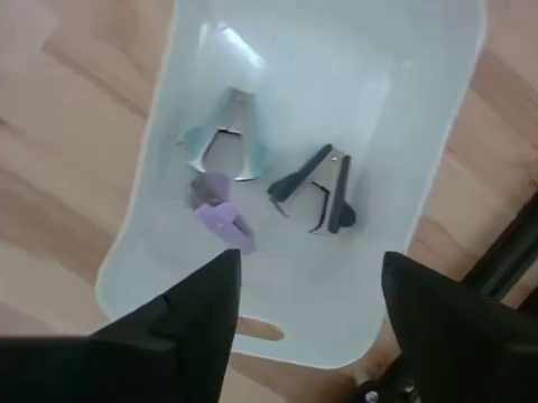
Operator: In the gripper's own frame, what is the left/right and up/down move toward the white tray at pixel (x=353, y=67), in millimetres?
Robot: Right by 35 mm, up by 56 mm.
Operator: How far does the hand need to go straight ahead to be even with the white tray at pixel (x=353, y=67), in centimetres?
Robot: 13.6 cm.
